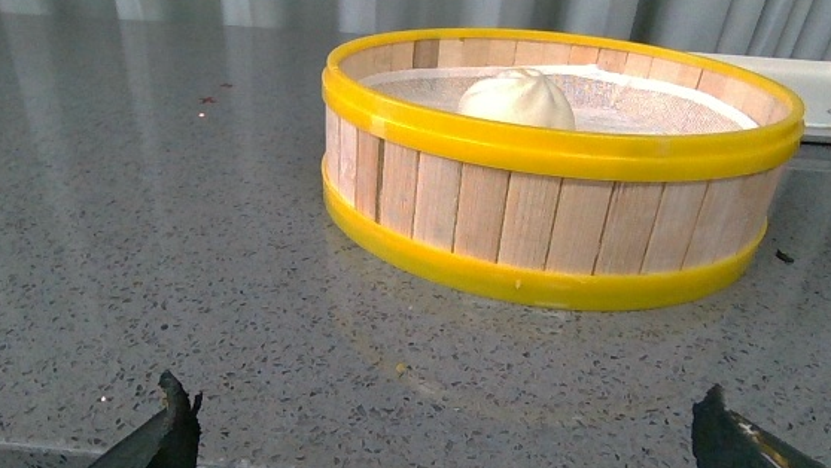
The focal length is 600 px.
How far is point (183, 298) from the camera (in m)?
0.225
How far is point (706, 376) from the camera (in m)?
0.200
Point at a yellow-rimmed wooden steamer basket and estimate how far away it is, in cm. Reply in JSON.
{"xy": [551, 213], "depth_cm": 21.0}
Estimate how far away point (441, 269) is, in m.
0.237
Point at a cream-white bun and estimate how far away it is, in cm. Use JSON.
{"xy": [517, 96], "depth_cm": 27.1}
